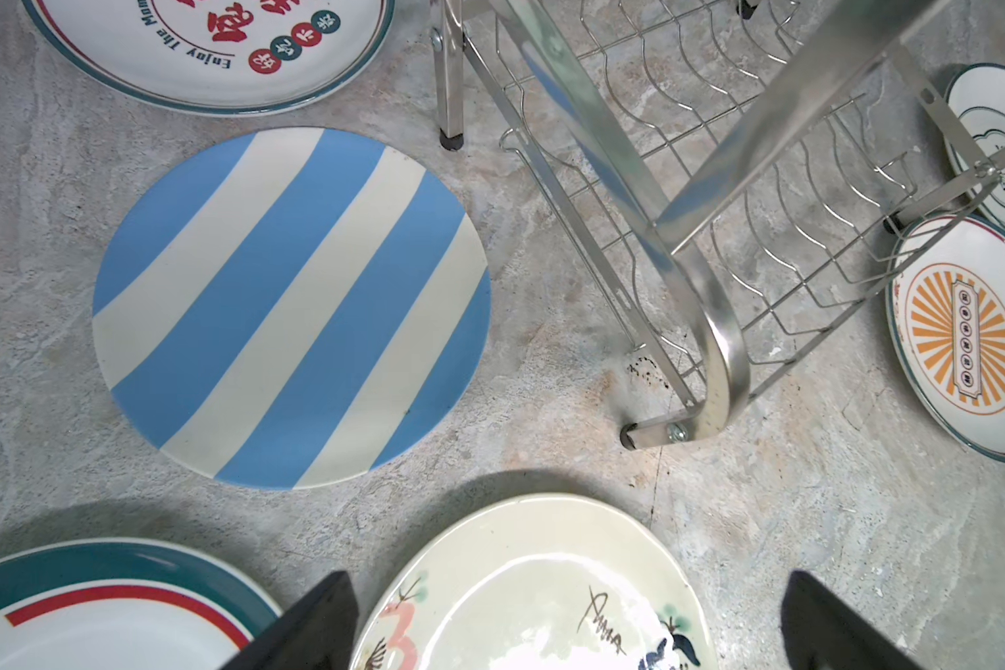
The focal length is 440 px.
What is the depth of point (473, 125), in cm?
31.8
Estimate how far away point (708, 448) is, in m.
0.302
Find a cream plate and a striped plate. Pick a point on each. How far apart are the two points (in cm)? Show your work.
Cream plate: pixel (540, 617), depth ≈ 25.1 cm
Striped plate: pixel (294, 280), depth ≈ 26.1 cm
Offset in the image plane ≈ 23.0 cm
Depth offset = 26.1 - 25.1 = 1.0 cm
Straight-line distance = √(offset in the image plane² + depth offset²) = √(23.0² + 1.0²) = 23.0 cm
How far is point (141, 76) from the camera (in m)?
0.258
